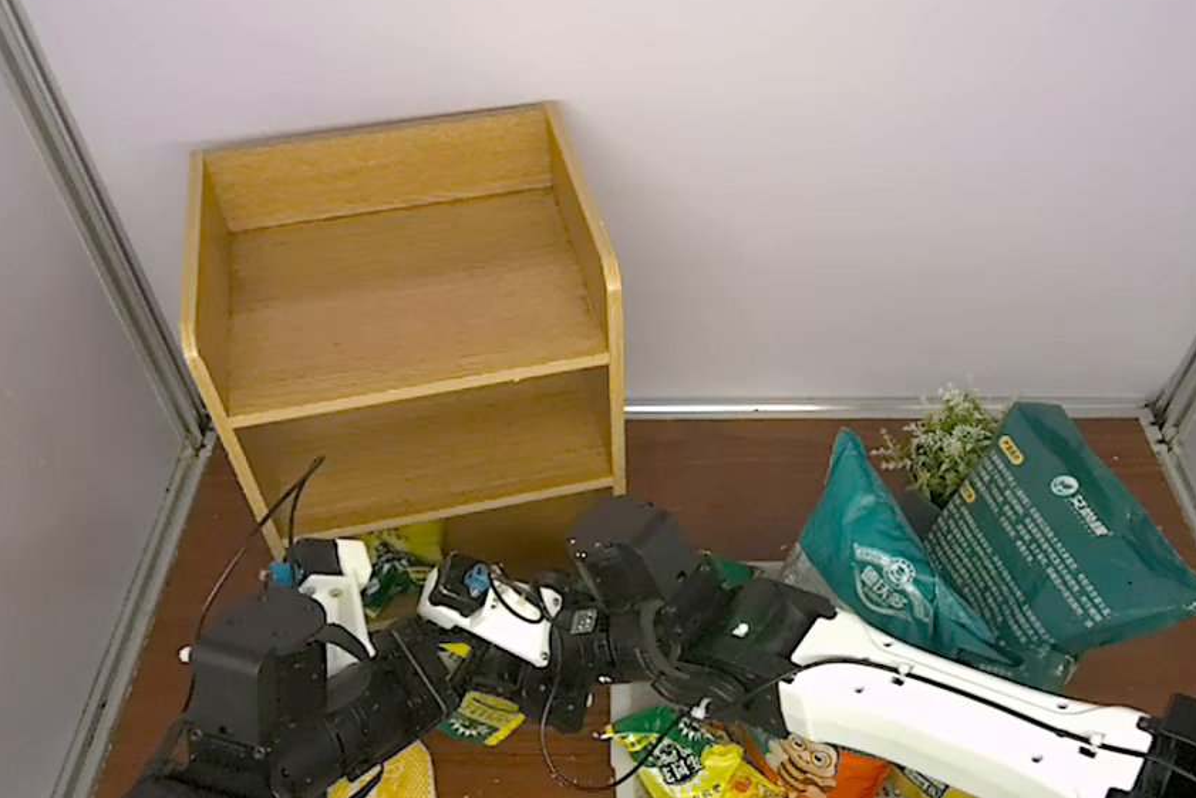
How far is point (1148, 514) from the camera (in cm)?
74.0
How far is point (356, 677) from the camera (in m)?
0.63
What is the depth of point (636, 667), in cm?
65.8
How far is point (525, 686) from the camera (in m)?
0.67
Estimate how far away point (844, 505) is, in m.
0.81
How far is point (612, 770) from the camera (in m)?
0.83
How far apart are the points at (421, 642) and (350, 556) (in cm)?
8.5
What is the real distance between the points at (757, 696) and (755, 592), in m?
0.07
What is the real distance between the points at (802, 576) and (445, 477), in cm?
34.4
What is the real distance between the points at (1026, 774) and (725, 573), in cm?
44.0
